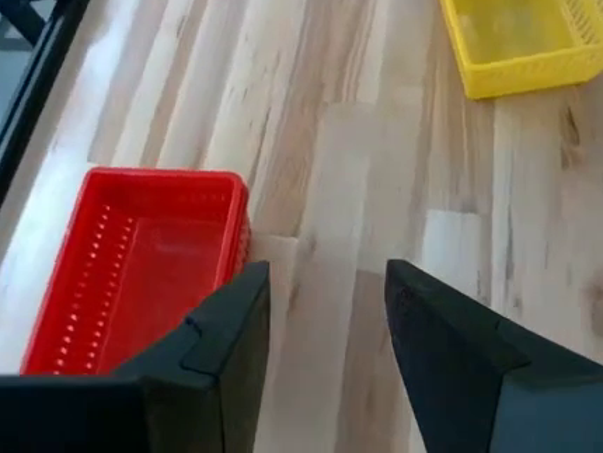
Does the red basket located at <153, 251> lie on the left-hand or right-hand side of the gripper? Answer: left
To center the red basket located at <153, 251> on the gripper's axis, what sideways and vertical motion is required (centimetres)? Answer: 11.6 centimetres to the left and 9.5 centimetres down
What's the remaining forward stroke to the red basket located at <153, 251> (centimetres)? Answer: 21.4 centimetres
